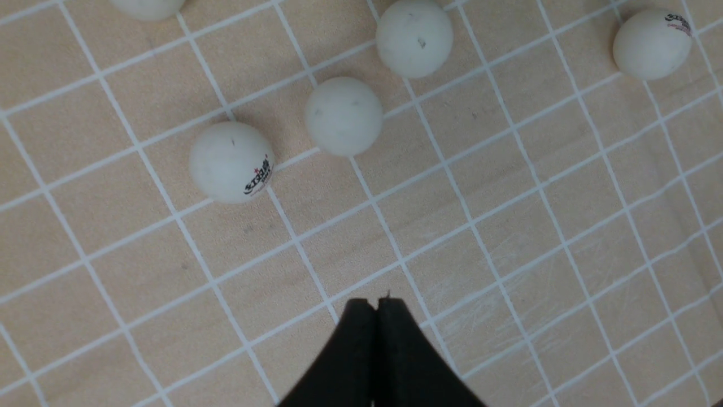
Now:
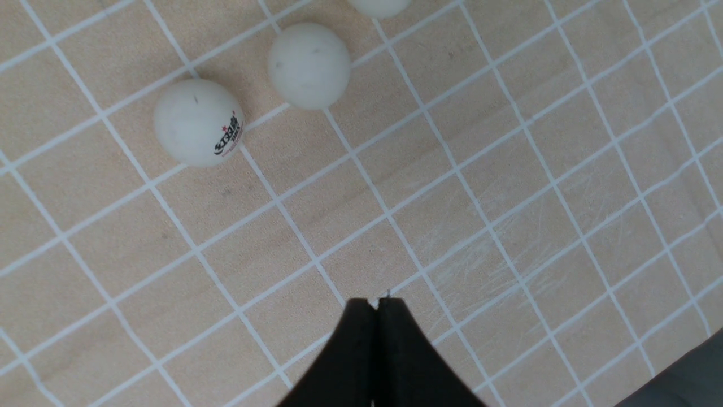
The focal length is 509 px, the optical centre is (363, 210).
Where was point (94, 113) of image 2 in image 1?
[130, 144]
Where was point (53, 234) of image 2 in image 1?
[77, 256]
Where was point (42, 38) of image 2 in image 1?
[91, 71]
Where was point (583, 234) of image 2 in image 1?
[590, 296]
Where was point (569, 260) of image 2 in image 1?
[574, 322]
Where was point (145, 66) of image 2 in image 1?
[184, 104]
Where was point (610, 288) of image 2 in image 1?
[613, 351]
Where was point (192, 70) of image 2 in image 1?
[229, 112]
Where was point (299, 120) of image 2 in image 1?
[324, 165]
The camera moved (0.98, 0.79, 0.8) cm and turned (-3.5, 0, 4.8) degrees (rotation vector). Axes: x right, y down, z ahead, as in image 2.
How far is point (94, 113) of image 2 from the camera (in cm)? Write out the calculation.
Same point in image 1: (130, 144)
Lens distortion: small
Without the rotation = (130, 144) rotated by (3.5, 0, -4.8) degrees = (122, 132)
Parallax in x = 122 − 94 = 28 px
Pixels from centre = 122 − 363 = -241 px
Depth = (focal length × move right − pixels from centre × move ahead) ÷ parallax = (509 × 0.98 − (-241) × 0.8) ÷ 28 = (498.82 − (-192.8)) ÷ 28 = 691.62 ÷ 28 = 24.7 cm
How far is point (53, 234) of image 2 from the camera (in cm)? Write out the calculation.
Same point in image 1: (77, 256)
Lens distortion: small
Without the rotation = (77, 256) rotated by (3.5, 0, -4.8) degrees = (82, 248)
Parallax in x = 82 − 53 = 29 px
Pixels from centre = 82 − 363 = -281 px
Depth = (focal length × move right − pixels from centre × move ahead) ÷ parallax = (509 × 0.98 − (-281) × 0.8) ÷ 29 = (498.82 − (-224.8)) ÷ 29 = 723.62 ÷ 29 = 25.0 cm
